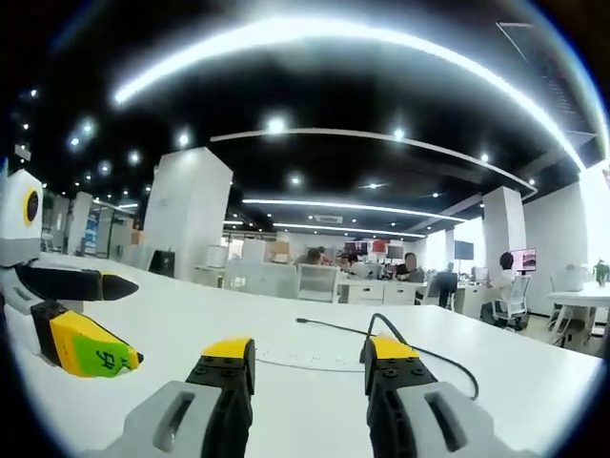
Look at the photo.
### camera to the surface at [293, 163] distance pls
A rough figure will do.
about 366 cm

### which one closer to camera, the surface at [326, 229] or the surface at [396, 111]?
the surface at [396, 111]

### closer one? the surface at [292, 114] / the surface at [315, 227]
the surface at [292, 114]

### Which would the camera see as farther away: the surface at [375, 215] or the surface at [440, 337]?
the surface at [375, 215]

